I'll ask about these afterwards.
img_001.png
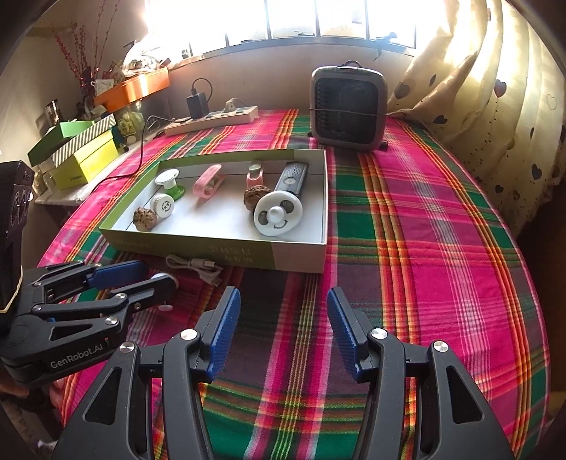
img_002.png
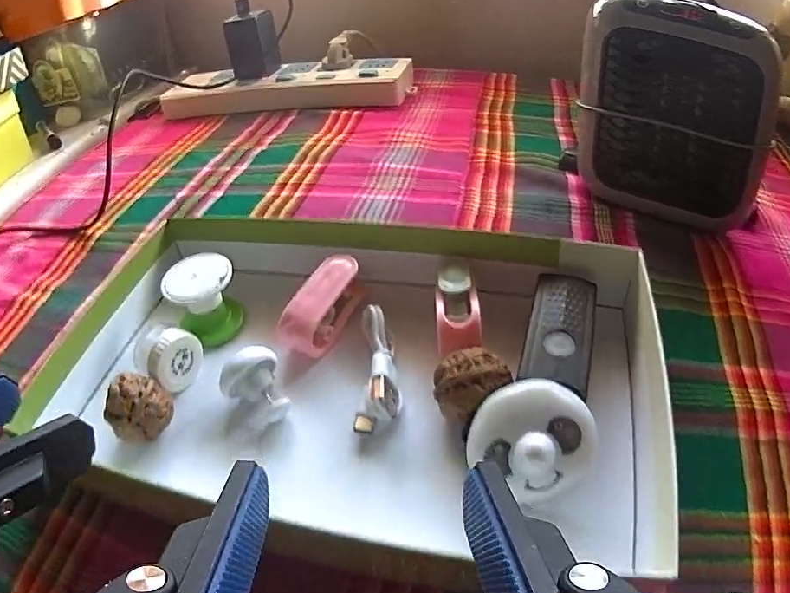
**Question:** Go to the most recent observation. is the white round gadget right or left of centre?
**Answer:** Right.

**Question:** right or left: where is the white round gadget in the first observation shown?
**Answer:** Left.

